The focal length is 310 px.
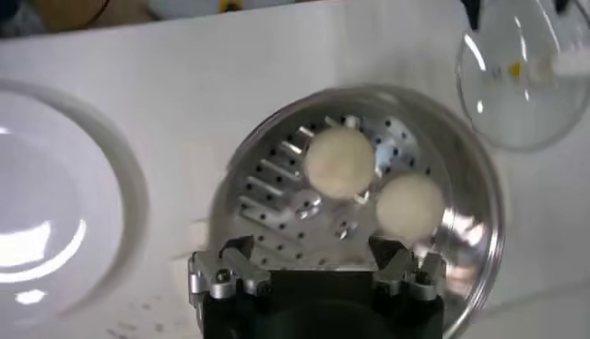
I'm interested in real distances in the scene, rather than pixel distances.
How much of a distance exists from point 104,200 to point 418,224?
0.41m

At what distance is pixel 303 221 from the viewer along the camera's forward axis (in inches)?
13.70

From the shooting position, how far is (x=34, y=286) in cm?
43.4

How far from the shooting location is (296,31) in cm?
47.1

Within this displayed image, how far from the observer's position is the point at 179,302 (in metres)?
0.48

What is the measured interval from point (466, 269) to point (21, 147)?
582 millimetres

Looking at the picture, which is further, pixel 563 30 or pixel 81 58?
pixel 563 30

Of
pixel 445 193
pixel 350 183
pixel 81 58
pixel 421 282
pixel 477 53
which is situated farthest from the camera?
pixel 477 53

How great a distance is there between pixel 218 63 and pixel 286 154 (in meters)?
0.21

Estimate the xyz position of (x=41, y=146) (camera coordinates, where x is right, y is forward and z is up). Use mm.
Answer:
(-350, 413, 36)

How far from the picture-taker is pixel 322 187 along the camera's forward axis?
12.47 inches

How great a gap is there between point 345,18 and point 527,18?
1.089 ft

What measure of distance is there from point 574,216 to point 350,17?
590mm

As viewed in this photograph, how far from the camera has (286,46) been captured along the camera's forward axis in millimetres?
470

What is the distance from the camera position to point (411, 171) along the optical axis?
1.183 ft

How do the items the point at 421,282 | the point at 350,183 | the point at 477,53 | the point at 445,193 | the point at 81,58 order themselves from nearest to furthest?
the point at 421,282 → the point at 350,183 → the point at 445,193 → the point at 81,58 → the point at 477,53

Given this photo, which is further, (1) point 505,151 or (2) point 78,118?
(1) point 505,151

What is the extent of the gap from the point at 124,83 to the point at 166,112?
0.222 ft

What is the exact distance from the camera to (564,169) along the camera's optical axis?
1.938ft

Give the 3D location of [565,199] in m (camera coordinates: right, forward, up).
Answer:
(0.528, 0.599, -0.052)

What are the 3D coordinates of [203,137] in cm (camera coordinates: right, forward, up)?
(-14.3, 46.0, 5.3)

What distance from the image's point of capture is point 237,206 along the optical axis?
13.15 inches

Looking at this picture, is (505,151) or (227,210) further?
(505,151)
